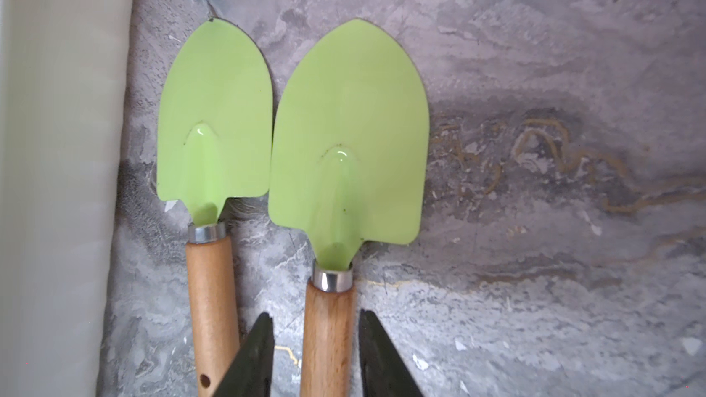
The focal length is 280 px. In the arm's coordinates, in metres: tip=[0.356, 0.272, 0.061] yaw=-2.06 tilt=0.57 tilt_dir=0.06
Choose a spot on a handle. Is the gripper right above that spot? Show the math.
Handle: pixel (210, 271)
Where the gripper would land: (340, 298)
Error right in the picture ~ -0.066 m
Error up in the picture ~ 0.002 m
Picture right, in the arm's axes = (cos(yaw), sin(yaw)) = (cos(-2.06), sin(-2.06)) = (-0.470, -0.883)
Picture up, in the arm's axes = (-sin(yaw), cos(yaw)) = (0.883, -0.470)
Move = error right * picture right + error up * picture up = -0.066 * (-0.470, -0.883) + 0.002 * (0.883, -0.470) = (0.033, 0.057) m
New position = tip + move = (0.356, 0.272) + (0.033, 0.057) = (0.389, 0.329) m
Distance to move = sqrt(0.033**2 + 0.057**2) = 0.066 m
Lined up (within 0.02 m)? 0.066 >= 0.02, so no
